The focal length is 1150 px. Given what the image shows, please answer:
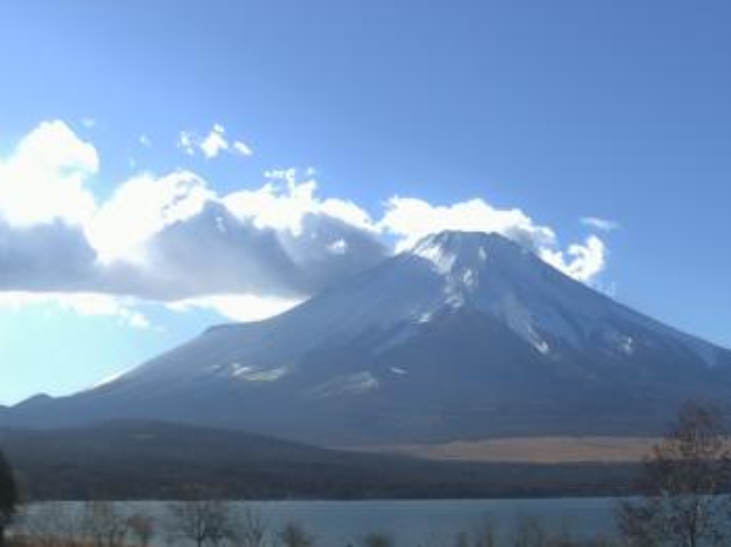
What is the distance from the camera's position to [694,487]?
26247 mm

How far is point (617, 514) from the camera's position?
29.3 metres

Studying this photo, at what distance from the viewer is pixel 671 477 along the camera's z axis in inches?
1045

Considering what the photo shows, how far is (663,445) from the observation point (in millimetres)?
28619

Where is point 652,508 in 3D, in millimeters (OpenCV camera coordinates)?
(6747, 5532, 26372)

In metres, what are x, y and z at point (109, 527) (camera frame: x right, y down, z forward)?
(-5.27, 5.27, 24.12)

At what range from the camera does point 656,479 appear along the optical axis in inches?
1065

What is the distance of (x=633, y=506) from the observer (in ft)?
91.5

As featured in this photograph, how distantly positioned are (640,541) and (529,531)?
12637 millimetres

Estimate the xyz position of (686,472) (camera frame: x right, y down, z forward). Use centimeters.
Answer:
(760, 474, 2657)

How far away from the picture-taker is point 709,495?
26742mm

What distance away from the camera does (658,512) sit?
1033 inches

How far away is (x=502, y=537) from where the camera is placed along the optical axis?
2348 inches
